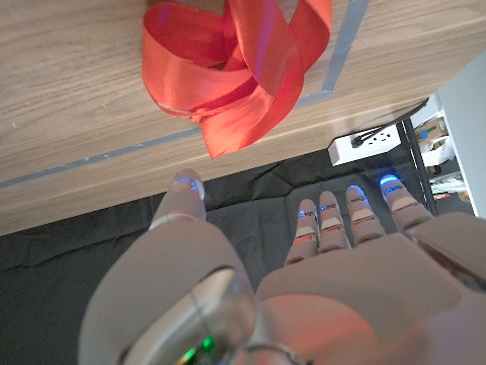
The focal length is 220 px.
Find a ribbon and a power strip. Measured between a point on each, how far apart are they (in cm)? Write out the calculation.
Ribbon: pixel (233, 75), depth ≈ 16.5 cm
Power strip: pixel (368, 142), depth ≈ 49.7 cm
Gap across the image ≈ 24.6 cm
Depth gap = 49.7 - 16.5 = 33.2 cm
Distance = sqrt(gap across the image^2 + depth gap^2) = sqrt(24.6^2 + 33.2^2) = 41.3 cm
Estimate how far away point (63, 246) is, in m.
0.677
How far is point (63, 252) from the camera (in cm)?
67.8
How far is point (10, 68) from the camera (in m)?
0.155
